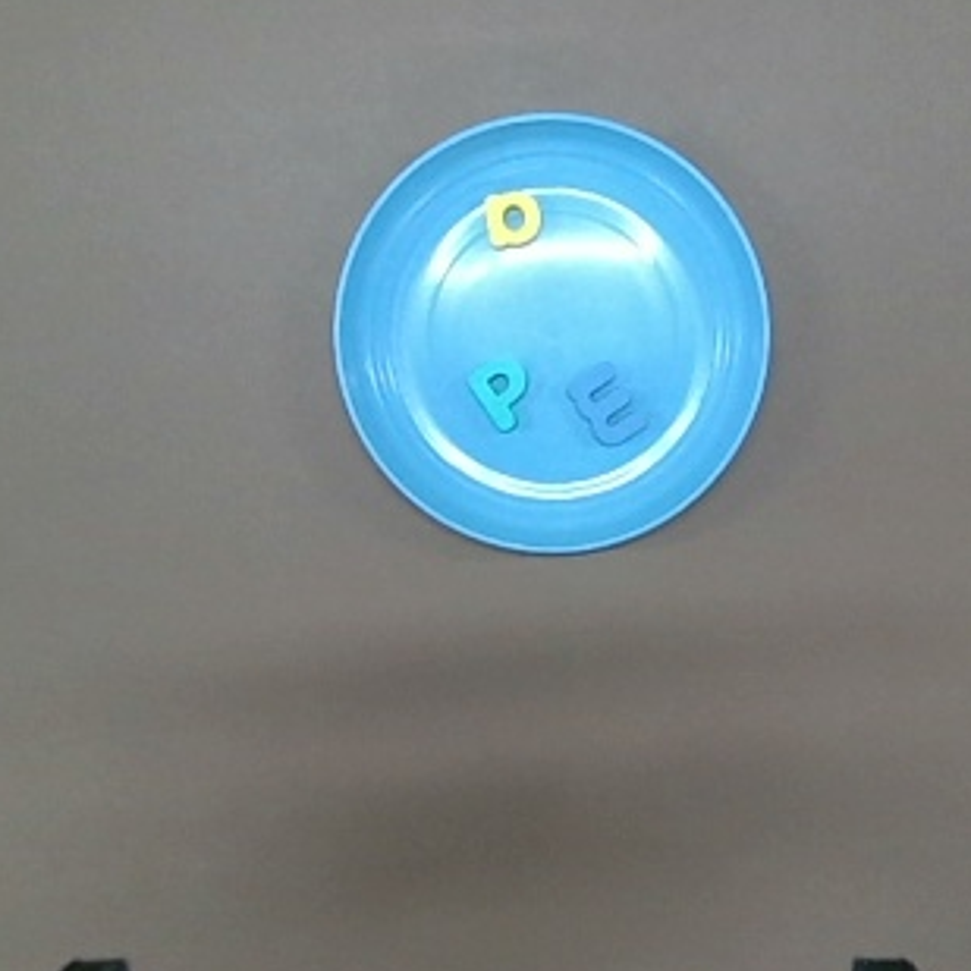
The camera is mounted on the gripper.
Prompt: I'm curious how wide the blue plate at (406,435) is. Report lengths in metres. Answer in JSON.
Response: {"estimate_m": 0.198}

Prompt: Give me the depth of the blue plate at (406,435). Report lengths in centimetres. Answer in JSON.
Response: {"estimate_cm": 56.4}

